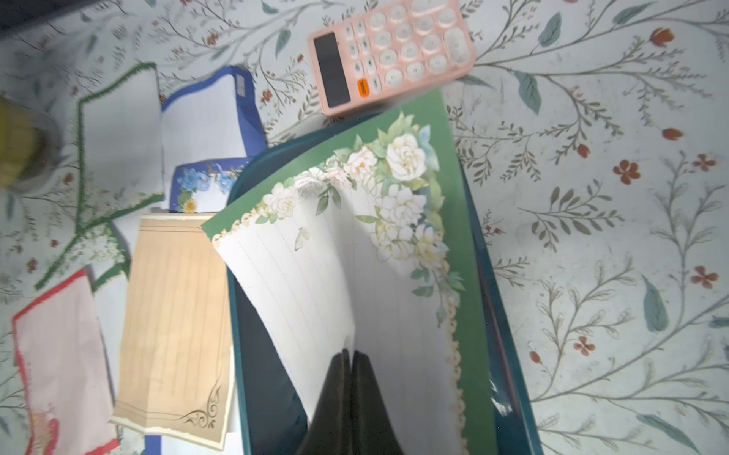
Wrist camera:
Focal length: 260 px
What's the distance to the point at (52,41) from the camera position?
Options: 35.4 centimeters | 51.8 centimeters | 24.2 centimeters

35.4 centimeters

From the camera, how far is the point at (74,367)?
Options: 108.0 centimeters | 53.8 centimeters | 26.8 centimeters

26.8 centimeters

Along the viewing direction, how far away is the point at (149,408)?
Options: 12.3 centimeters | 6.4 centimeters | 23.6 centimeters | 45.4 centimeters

23.6 centimeters

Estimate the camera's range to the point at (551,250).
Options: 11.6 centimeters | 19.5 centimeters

19.5 centimeters

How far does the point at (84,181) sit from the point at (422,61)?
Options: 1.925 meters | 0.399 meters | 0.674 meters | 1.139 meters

0.399 meters

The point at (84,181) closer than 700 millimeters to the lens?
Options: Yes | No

Yes

